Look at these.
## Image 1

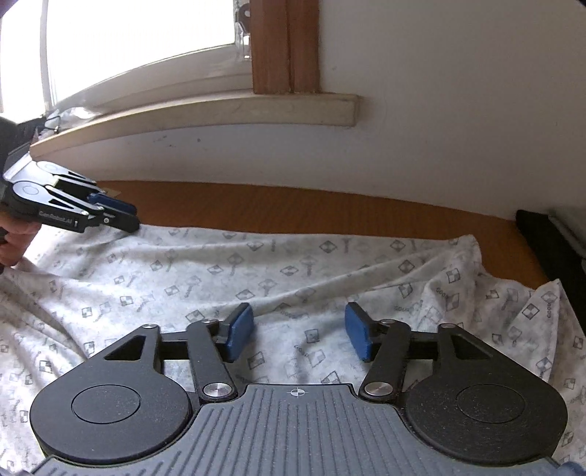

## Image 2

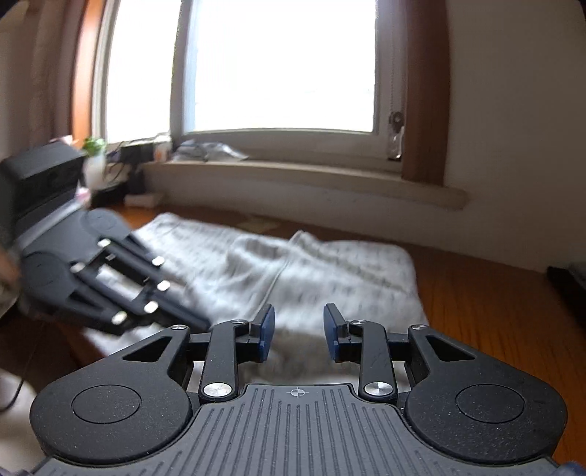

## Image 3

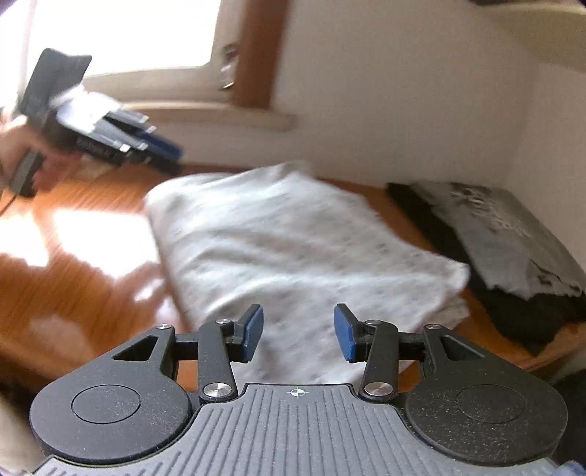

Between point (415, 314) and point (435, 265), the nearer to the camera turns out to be point (415, 314).
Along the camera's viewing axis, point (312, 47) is 0.381 m out.
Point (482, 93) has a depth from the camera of 0.423 m.
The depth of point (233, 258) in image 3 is 0.222 m.
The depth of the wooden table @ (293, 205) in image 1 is 0.286 m.
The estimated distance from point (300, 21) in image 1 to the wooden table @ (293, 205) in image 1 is 0.193 m.
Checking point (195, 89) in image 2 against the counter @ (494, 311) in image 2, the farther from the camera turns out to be point (195, 89) in image 2.
